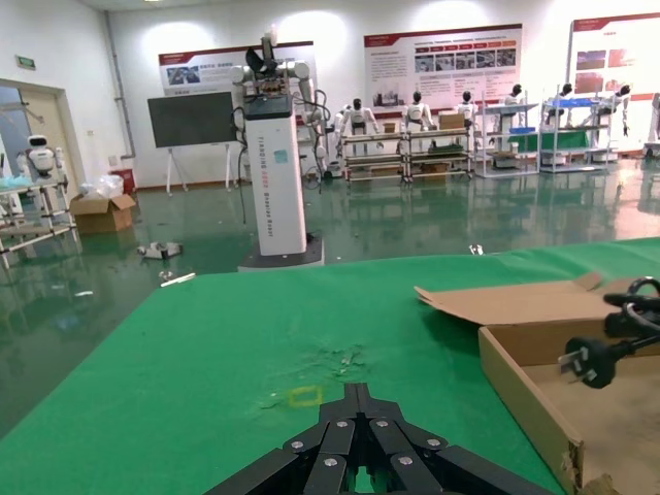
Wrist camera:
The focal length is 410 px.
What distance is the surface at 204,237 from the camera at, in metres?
4.140 metres
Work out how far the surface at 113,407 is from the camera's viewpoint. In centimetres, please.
47.8 centimetres
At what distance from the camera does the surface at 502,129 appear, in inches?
229.4 inches
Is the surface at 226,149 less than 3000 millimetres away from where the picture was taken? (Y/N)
N
